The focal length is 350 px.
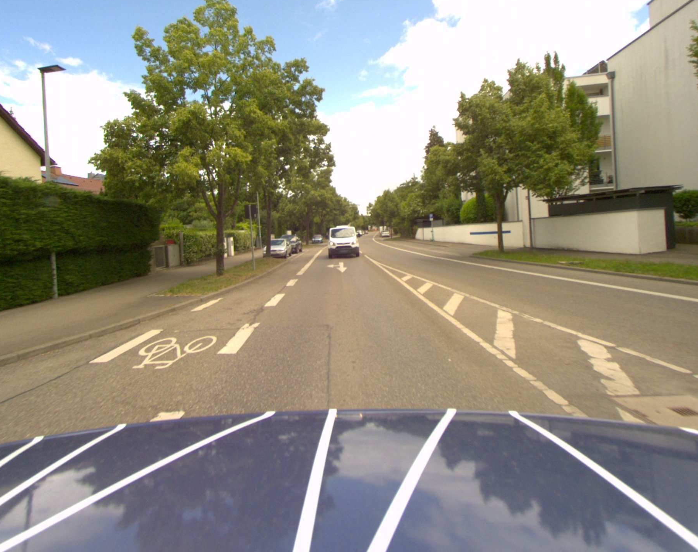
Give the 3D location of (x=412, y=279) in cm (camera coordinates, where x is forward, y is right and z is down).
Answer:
(1178, 205, 7)

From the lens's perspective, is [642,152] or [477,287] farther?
[642,152]

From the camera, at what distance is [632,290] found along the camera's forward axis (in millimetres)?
8510

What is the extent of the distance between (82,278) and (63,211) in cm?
222

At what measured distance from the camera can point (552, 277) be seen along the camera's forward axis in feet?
36.0

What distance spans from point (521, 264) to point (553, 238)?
5414 millimetres

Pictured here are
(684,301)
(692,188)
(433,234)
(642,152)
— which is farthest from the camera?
(433,234)

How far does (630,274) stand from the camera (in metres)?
10.0

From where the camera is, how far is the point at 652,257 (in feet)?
42.5

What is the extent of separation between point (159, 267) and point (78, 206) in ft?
23.1

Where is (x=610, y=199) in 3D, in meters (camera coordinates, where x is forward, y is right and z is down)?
(16.90, 12.29, -3.71)

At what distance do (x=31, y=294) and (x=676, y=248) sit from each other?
21212 millimetres

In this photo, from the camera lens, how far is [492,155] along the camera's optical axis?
1541 centimetres

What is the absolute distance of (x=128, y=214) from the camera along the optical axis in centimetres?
1193

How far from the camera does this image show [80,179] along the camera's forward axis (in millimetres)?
33240

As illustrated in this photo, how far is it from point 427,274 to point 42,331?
10751 millimetres

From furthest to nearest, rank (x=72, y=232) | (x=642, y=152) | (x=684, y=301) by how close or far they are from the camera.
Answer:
(x=642, y=152) → (x=72, y=232) → (x=684, y=301)

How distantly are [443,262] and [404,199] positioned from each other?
1920 inches

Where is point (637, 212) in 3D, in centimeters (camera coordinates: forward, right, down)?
(1332, 1059, -239)

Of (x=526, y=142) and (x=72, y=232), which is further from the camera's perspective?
(x=526, y=142)

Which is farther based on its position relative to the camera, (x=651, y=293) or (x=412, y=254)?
(x=412, y=254)

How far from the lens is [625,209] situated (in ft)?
46.7

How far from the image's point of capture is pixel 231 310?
8141 millimetres
